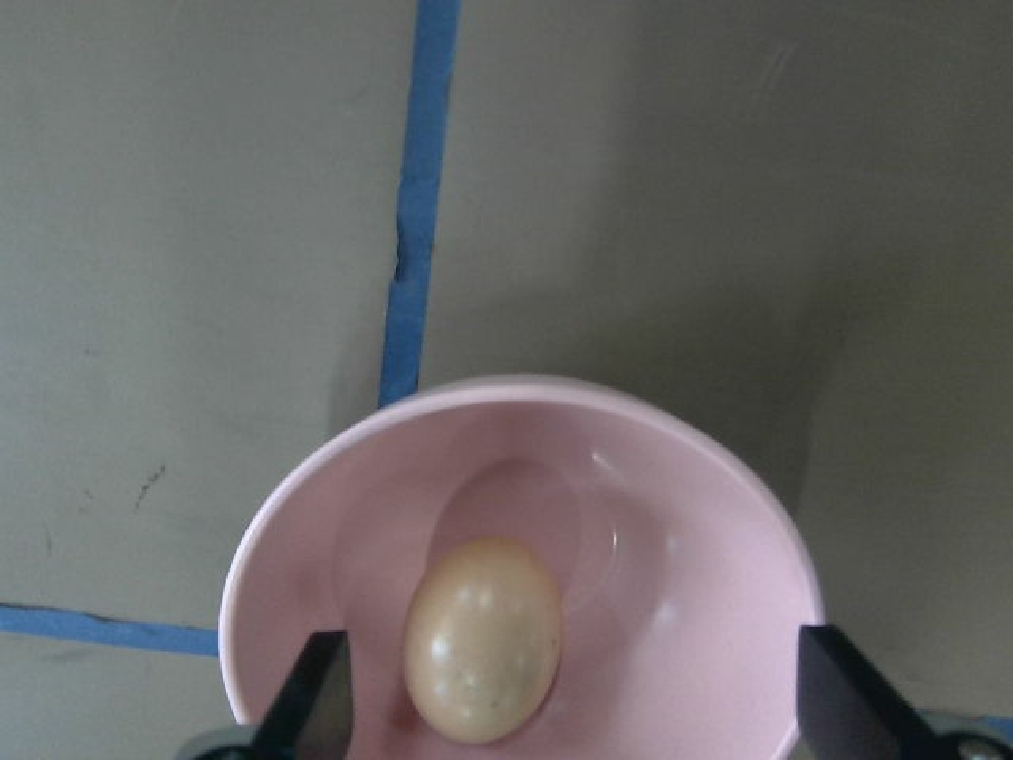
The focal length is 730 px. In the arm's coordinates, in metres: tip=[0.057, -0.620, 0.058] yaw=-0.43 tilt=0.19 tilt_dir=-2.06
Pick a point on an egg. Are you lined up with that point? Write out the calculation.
Egg: at (483, 638)
Spot straight below the gripper: (555, 529)
Gap right in the picture ~ -0.020 m
Gap up in the picture ~ -0.019 m
Picture right, in the arm's axes = (cos(yaw), sin(yaw)) = (cos(-0.43), sin(-0.43)) = (0.909, -0.417)
Picture up, in the arm's axes = (-sin(yaw), cos(yaw)) = (0.417, 0.909)
Move = gap right * picture right + gap up * picture up = -0.020 * (0.909, -0.417) + (-0.019) * (0.417, 0.909) = (-0.026, -0.009) m
Target = tip + move = (0.057, -0.620) + (-0.026, -0.009) = (0.031, -0.629) m
Length of the move = sqrt((-0.026)**2 + (-0.009)**2) = 0.028 m
Lined up (within 0.02 m)? 0.028 >= 0.02, so no
